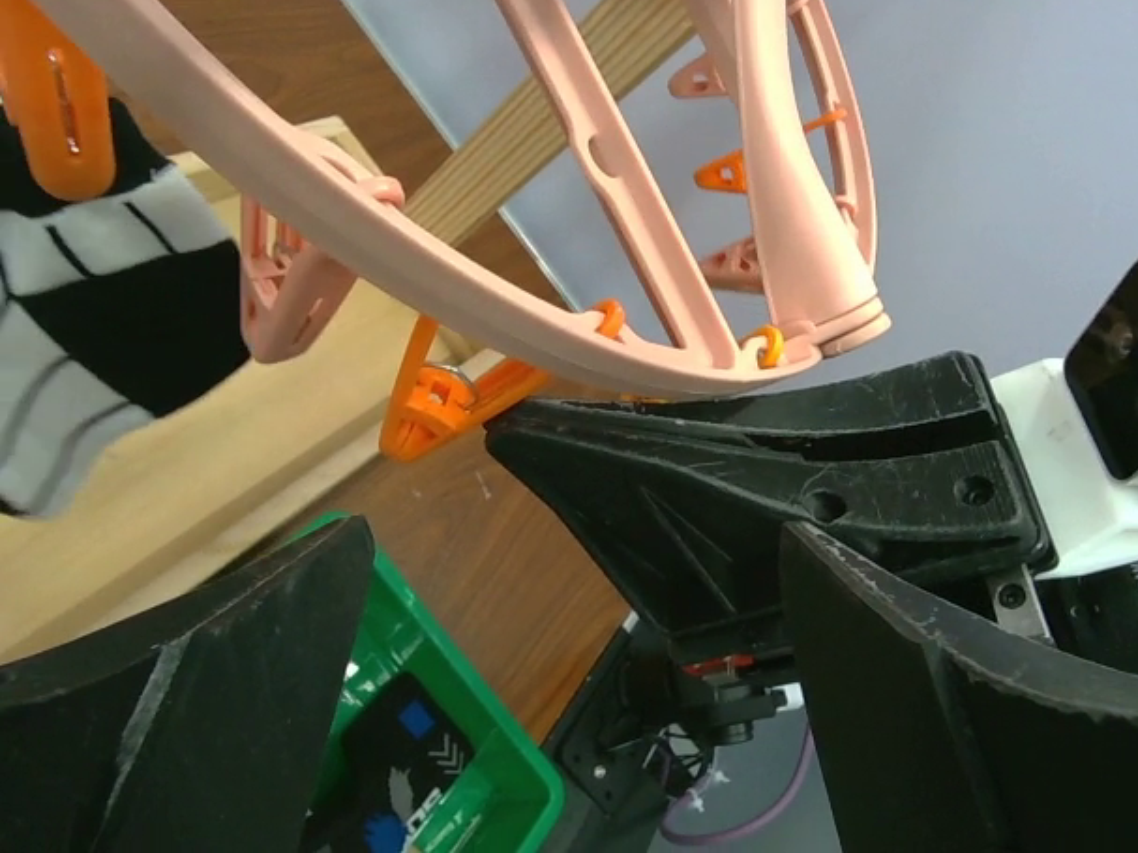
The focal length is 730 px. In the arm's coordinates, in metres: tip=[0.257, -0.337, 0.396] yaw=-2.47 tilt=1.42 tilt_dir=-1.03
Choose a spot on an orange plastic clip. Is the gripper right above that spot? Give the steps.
Orange plastic clip: at (439, 404)
Going straight down, the gripper lands at: (163, 724)
Offset right in the picture ≈ -0.021 m, after correcting for the viewing angle (in raw pixels, the point is right of the landing spot)
Offset up in the picture ≈ 0.032 m
Picture right, in the arm's axes = (cos(yaw), sin(yaw)) = (cos(-2.47), sin(-2.47)) = (-0.783, -0.622)
Picture up, in the arm's axes = (-sin(yaw), cos(yaw)) = (0.622, -0.783)
Move = offset right · picture right + offset up · picture up = -0.021 · (-0.783, -0.622) + 0.032 · (0.622, -0.783) = (0.036, -0.012) m
Target = tip + move = (0.257, -0.337) + (0.036, -0.012) = (0.293, -0.349) m
Distance to move = √(0.036² + (-0.012)²) = 0.038 m
Lined up (within 0.02 m)? 0.038 ≥ 0.02, so no
